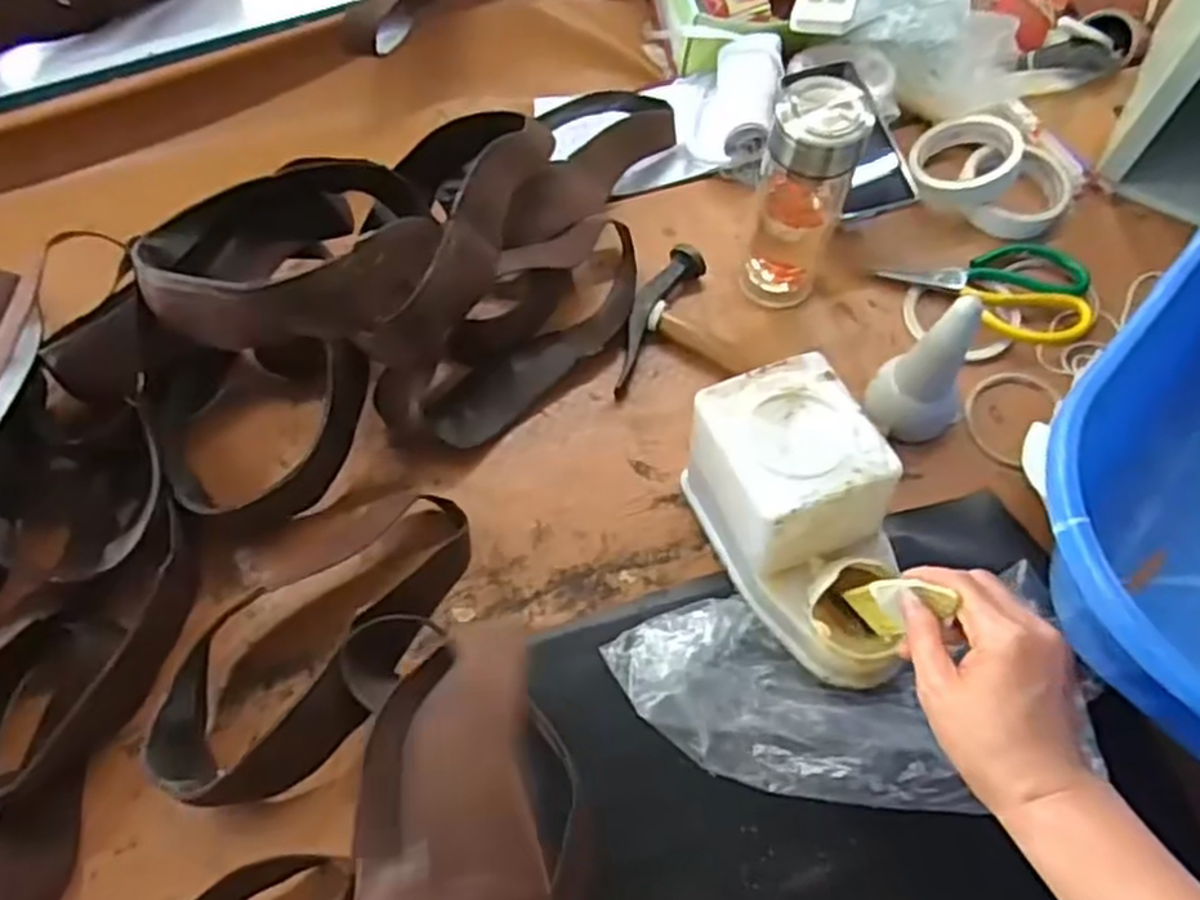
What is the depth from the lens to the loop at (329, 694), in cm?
61.2
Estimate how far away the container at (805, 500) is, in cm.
60.0
